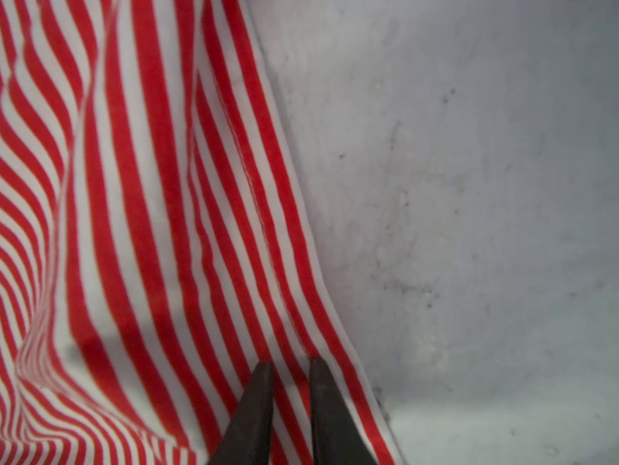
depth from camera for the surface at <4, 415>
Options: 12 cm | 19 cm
12 cm

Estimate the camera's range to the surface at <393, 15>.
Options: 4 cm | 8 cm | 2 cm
8 cm

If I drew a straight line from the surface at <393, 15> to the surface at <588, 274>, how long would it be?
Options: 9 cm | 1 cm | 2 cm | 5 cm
9 cm

